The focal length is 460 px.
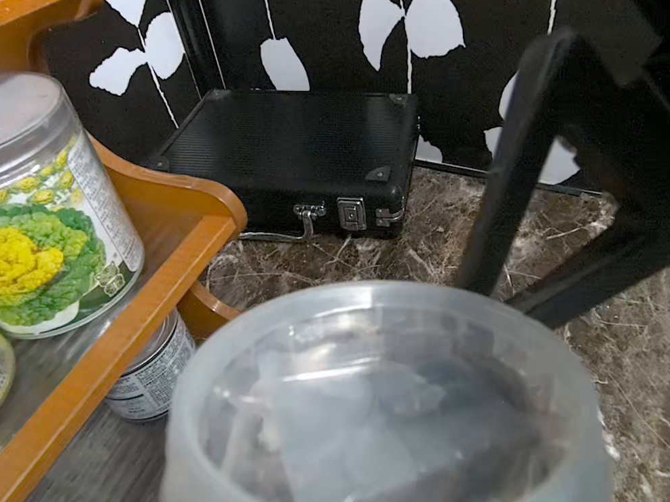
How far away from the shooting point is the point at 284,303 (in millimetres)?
93

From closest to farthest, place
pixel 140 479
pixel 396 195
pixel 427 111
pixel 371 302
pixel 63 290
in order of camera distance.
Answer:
pixel 371 302
pixel 63 290
pixel 140 479
pixel 396 195
pixel 427 111

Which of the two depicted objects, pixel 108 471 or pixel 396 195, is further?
pixel 396 195

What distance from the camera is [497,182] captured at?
104 millimetres

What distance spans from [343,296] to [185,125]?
557 mm

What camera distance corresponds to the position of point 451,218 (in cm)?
50.7

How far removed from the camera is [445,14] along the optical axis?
0.527m

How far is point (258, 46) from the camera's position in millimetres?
689

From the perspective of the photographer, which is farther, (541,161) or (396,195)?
(396,195)

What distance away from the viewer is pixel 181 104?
741 millimetres

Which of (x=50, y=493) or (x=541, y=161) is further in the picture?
(x=50, y=493)

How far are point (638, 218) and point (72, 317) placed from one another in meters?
0.260

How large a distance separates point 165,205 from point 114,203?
2.19 inches

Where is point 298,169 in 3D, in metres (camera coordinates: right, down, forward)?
(-0.036, -0.084, 0.504)

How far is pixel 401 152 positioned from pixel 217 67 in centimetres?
39.2

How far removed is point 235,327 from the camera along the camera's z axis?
0.289ft

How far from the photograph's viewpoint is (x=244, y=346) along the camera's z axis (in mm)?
86

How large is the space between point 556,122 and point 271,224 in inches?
17.13

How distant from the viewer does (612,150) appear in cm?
10.3

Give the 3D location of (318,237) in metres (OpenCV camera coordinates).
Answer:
(-0.016, -0.014, 0.517)

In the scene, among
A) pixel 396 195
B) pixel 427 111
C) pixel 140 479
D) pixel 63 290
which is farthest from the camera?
pixel 427 111

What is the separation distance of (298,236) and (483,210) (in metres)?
0.412

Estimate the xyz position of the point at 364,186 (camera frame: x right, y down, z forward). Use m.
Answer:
(0.033, -0.063, 0.469)
